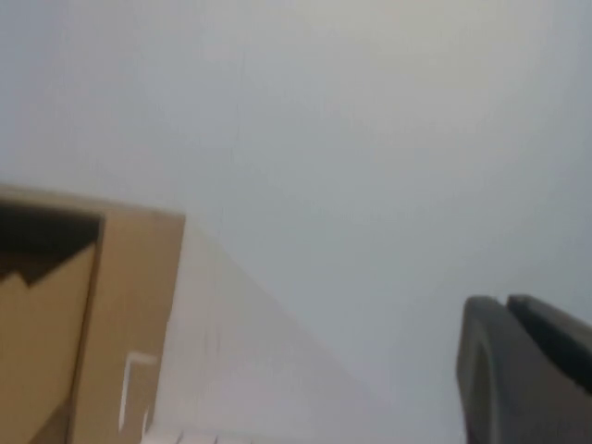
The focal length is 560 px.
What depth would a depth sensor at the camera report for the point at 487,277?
28.7 inches.

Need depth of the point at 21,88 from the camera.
28.8 inches.

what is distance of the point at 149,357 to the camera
26.3 inches.

